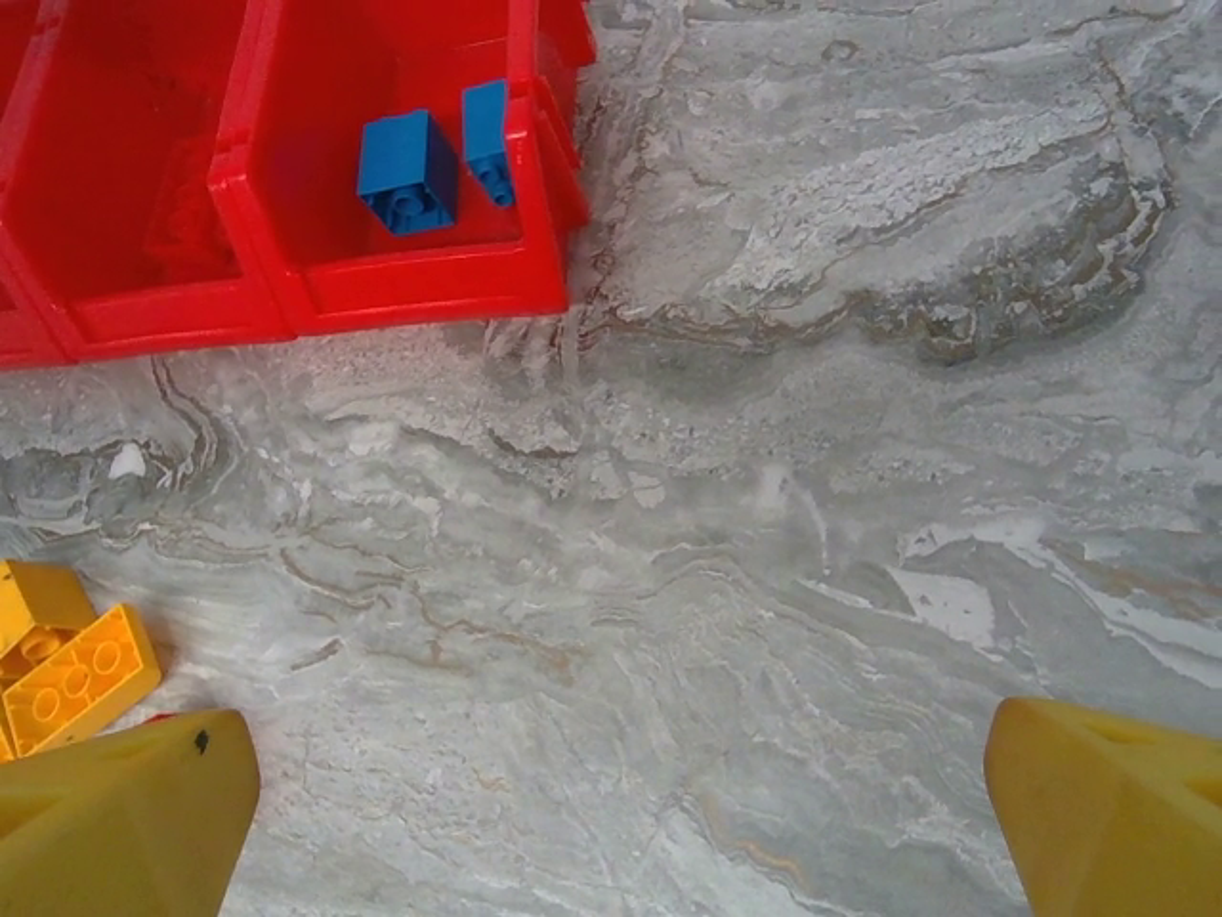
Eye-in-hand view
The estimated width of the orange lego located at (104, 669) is 1.4 in.
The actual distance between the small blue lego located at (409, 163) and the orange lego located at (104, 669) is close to 9.6 in.
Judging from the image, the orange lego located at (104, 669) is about 2.6 in long.
